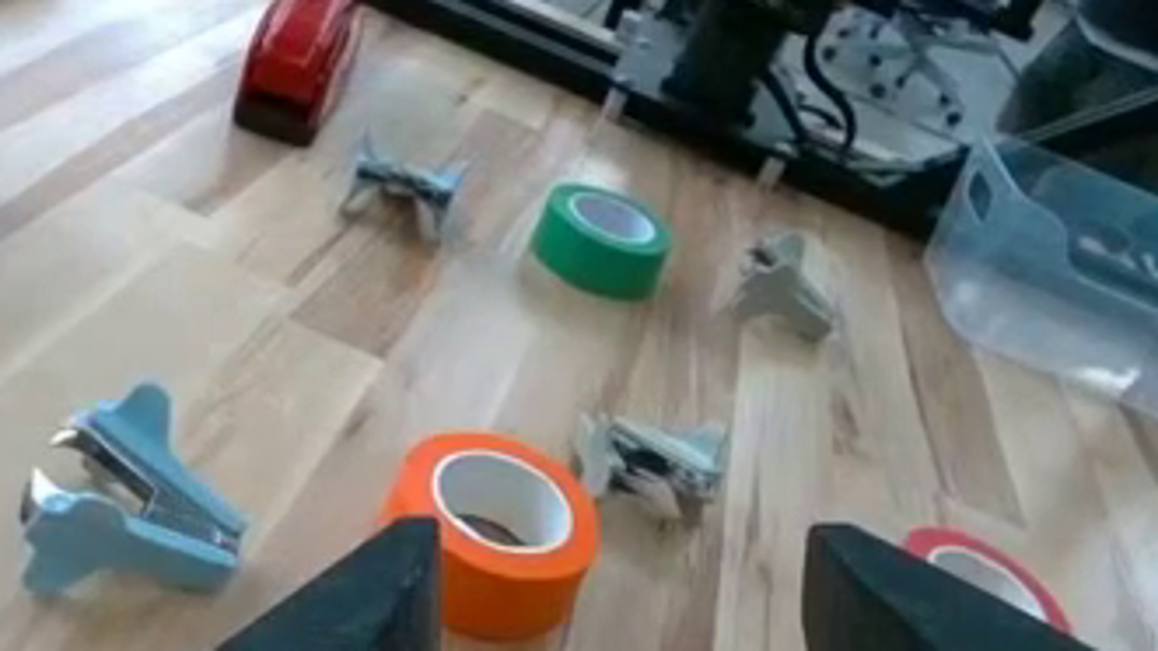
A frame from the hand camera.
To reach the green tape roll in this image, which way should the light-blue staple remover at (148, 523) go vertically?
Up
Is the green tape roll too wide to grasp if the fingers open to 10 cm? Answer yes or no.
No
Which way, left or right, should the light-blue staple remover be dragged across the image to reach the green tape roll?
Right
